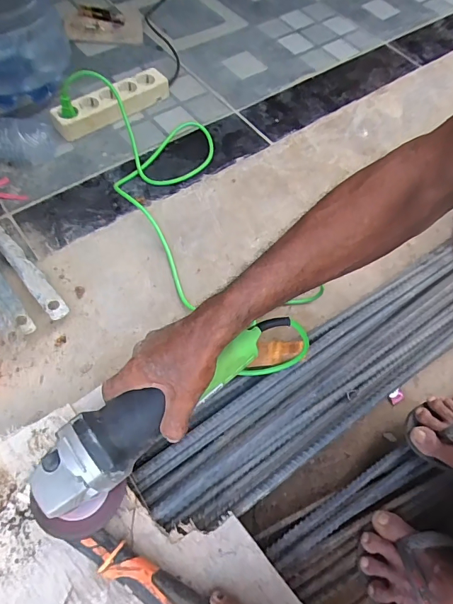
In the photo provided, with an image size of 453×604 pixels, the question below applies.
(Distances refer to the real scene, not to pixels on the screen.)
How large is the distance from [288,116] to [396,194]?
0.623 m

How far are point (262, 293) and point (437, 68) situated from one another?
1087 mm

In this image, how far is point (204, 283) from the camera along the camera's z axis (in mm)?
666

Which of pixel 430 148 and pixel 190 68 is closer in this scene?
pixel 430 148

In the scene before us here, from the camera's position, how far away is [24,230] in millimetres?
655

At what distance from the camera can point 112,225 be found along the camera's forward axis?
0.670 meters

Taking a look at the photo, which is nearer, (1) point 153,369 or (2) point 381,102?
(1) point 153,369

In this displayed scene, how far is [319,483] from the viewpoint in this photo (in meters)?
0.590

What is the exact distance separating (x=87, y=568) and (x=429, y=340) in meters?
0.540

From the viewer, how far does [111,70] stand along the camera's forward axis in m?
0.868

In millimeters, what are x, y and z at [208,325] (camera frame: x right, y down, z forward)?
(-16, 21, 357)

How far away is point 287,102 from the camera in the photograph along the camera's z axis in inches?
35.38

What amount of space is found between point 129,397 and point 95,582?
20.3cm

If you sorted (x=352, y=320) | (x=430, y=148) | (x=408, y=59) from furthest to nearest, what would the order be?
(x=408, y=59) > (x=352, y=320) > (x=430, y=148)

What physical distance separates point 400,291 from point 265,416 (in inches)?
11.14

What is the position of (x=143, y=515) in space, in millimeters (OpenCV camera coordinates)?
(-92, 235, 435)

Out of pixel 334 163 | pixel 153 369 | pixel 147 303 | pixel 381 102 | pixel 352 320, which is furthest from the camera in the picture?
pixel 381 102

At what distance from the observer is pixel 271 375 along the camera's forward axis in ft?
1.747

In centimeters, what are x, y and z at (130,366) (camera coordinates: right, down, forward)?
(-9.3, 6.2, 38.2)

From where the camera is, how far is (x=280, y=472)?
490 mm

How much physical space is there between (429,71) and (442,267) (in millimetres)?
724

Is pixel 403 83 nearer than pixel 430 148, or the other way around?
pixel 430 148

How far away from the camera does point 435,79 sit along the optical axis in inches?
40.55
